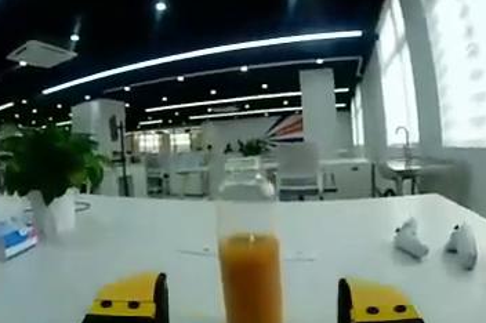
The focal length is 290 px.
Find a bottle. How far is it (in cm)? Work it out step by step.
Location: (249, 246)
Opposite edges: (218, 252), (279, 249)
Size in pixels = √((279 − 218)² + (252 − 249)²) = 61 px
True size ≈ 6.2 cm
Distance = focal length × true size ÷ size in pixels = 290 × 6.2 ÷ 61 = 29.5 cm
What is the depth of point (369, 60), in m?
4.707
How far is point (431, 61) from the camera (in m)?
1.924
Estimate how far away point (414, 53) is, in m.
2.310
